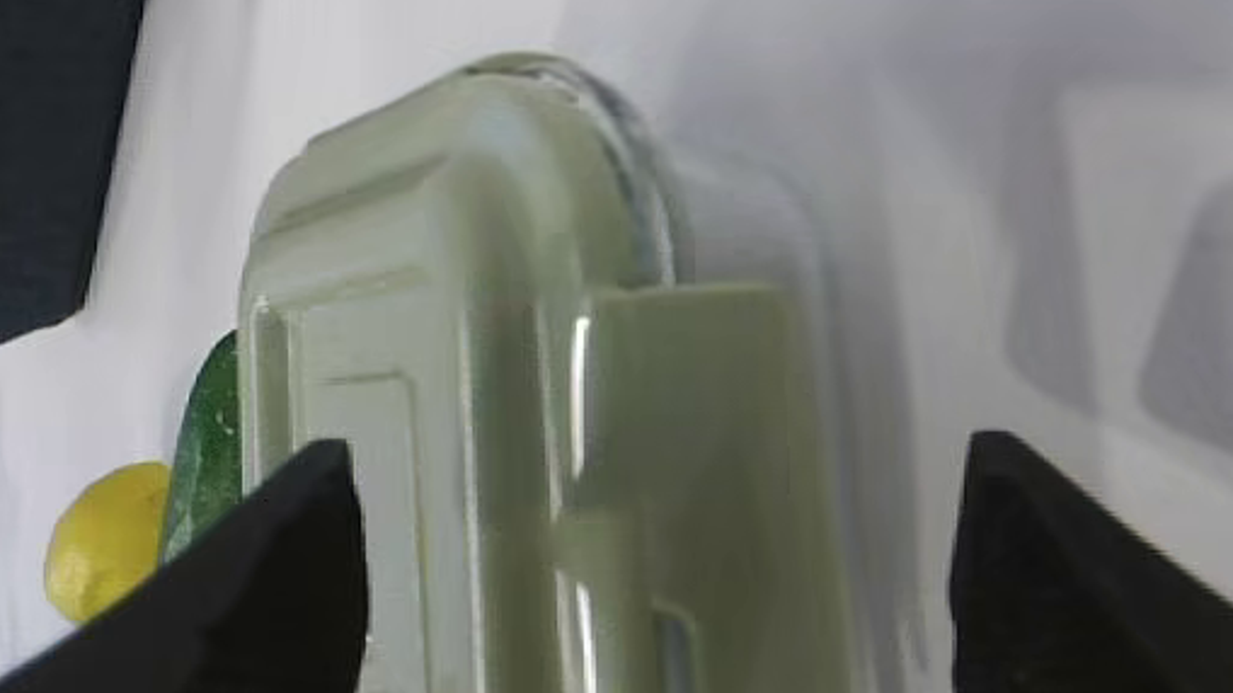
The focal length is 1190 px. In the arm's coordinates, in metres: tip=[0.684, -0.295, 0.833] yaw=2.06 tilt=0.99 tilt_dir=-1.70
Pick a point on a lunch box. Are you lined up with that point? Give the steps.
Lunch box: pixel (538, 531)
Spot straight below the gripper: (974, 478)
Gap right in the picture ≈ -0.025 m
Gap up in the picture ≈ -0.005 m
Picture right, in the arm's axes = (cos(yaw), sin(yaw)) = (cos(2.06), sin(2.06)) = (-0.470, 0.883)
Picture up, in the arm's axes = (-sin(yaw), cos(yaw)) = (-0.883, -0.470)
Move = gap right × picture right + gap up × picture up = -0.025 × (-0.470, 0.883) + (-0.005) × (-0.883, -0.470) = (0.016, -0.020) m
Goal = tip + move = (0.684, -0.295) + (0.016, -0.020) = (0.700, -0.315) m
Distance to move = √(0.016² + (-0.020)²) = 0.026 m
Lined up (within 0.02 m)? 0.026 ≥ 0.02, so no
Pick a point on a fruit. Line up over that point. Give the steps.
Fruit: pixel (107, 541)
Spot straight below the gripper: (974, 478)
Gap right in the picture ≈ -0.304 m
Gap up in the picture ≈ -0.037 m
Picture right, in the arm's axes = (cos(yaw), sin(yaw)) = (cos(2.06), sin(2.06)) = (-0.470, 0.883)
Picture up, in the arm's axes = (-sin(yaw), cos(yaw)) = (-0.883, -0.470)
Move = gap right × picture right + gap up × picture up = -0.304 × (-0.470, 0.883) + (-0.037) × (-0.883, -0.470) = (0.176, -0.251) m
Goal = tip + move = (0.684, -0.295) + (0.176, -0.251) = (0.860, -0.546) m
Distance to move = √(0.176² + (-0.251)²) = 0.307 m
Lined up to begin with (within 0.02 m)? 0.307 ≥ 0.02, so no
